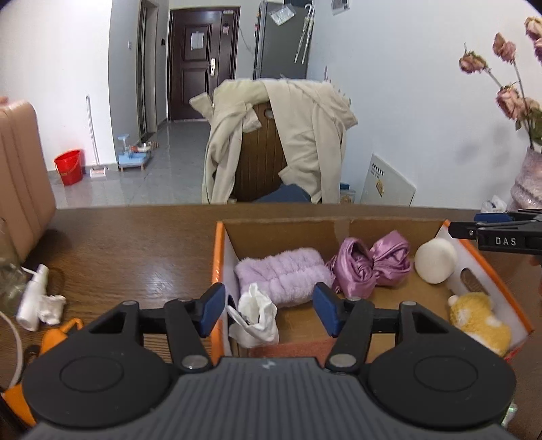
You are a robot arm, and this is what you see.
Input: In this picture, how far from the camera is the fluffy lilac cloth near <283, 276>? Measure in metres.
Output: 0.243 metres
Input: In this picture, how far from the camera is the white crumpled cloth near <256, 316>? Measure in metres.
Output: 0.183 metres
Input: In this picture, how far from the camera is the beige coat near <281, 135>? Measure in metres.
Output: 0.828 metres
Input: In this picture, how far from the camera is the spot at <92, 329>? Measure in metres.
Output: 0.067 metres
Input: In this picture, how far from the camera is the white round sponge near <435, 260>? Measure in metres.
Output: 0.266 metres
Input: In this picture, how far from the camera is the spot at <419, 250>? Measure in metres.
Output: 0.290 metres
